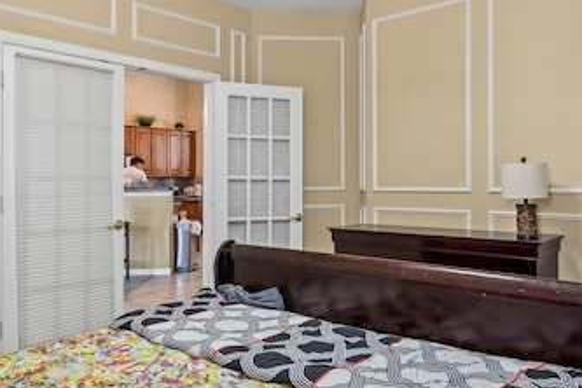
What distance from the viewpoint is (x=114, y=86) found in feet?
12.6

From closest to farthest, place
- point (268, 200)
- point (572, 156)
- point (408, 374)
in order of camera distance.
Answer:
1. point (408, 374)
2. point (572, 156)
3. point (268, 200)

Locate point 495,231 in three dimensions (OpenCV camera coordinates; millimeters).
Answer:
(1386, 252, 3553)

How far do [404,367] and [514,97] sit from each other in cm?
248

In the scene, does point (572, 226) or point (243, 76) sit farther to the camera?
point (243, 76)

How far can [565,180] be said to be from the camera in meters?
3.25

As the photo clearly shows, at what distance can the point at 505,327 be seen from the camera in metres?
1.82

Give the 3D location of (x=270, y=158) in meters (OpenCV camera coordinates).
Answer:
(-0.17, -0.31, 4.56)

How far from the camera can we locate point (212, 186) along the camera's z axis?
4339 millimetres

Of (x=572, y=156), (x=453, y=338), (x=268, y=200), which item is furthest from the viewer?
(x=268, y=200)

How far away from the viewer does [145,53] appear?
4.02 meters

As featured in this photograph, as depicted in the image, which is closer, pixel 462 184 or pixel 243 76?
pixel 462 184

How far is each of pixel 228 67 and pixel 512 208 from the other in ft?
8.38

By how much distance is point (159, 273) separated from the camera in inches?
262

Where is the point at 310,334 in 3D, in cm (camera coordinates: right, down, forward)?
(7, 50, 194)

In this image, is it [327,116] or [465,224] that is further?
[327,116]

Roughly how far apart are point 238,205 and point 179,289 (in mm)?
1678

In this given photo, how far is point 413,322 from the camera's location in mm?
2072

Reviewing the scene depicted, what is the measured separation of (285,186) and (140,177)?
10.7 feet

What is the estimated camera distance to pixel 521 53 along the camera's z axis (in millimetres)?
3420

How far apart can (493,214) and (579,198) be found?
1.87 ft

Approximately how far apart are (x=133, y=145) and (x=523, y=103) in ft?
19.8

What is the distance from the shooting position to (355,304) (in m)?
2.25
